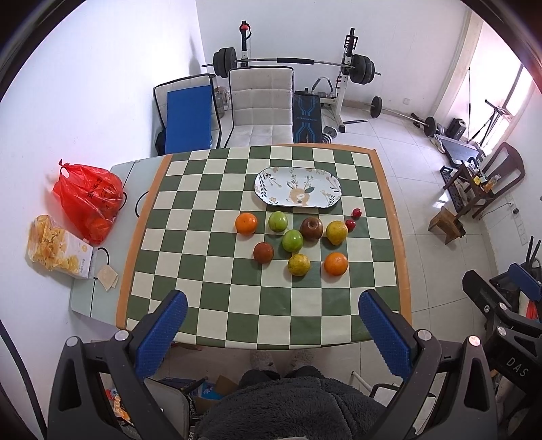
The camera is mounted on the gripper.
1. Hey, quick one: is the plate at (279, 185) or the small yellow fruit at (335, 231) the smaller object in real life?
small yellow fruit
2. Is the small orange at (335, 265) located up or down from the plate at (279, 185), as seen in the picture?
down
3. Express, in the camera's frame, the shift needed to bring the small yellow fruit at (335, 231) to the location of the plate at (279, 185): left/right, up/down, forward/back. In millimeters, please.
left by 150; up by 148; forward by 116
